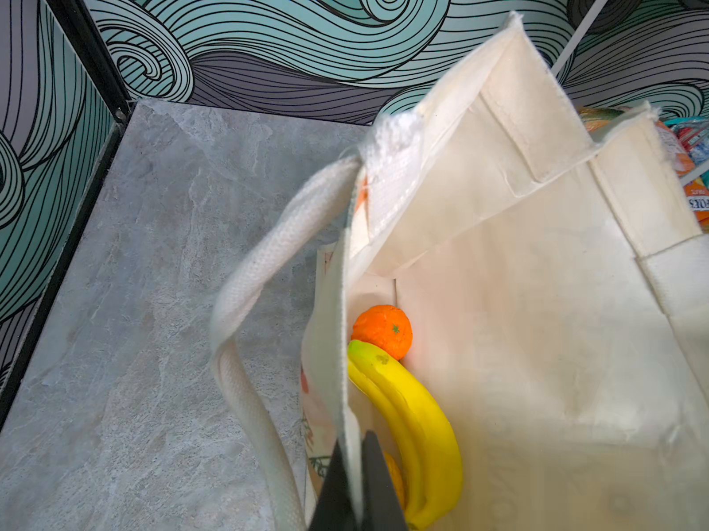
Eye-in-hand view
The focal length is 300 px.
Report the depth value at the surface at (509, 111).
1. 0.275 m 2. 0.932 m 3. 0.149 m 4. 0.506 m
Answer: 3
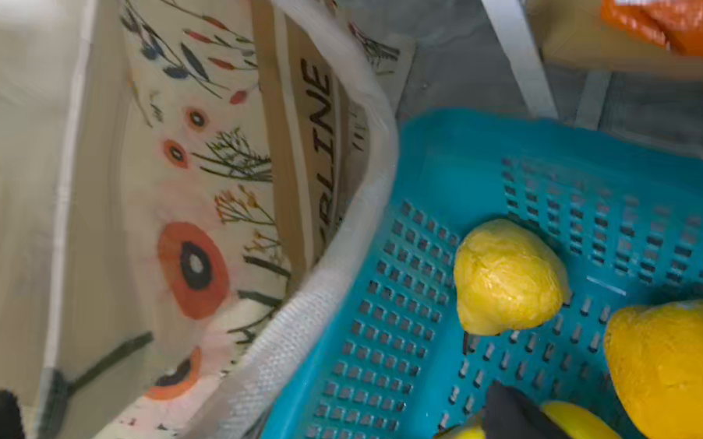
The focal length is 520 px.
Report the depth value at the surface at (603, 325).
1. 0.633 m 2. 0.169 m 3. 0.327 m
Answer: 3
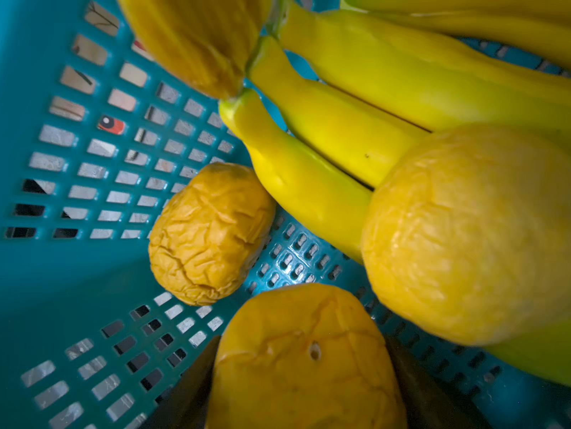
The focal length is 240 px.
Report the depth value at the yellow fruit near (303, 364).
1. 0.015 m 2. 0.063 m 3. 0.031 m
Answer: 2
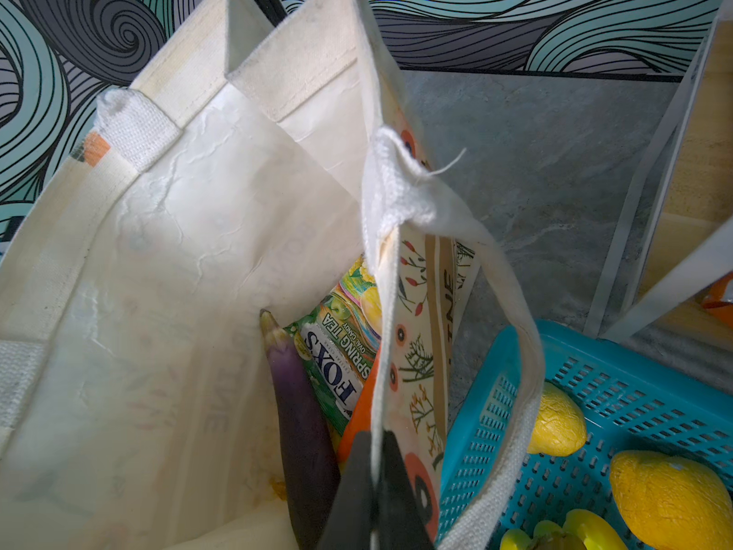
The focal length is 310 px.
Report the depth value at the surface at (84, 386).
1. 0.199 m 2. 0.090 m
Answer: 1
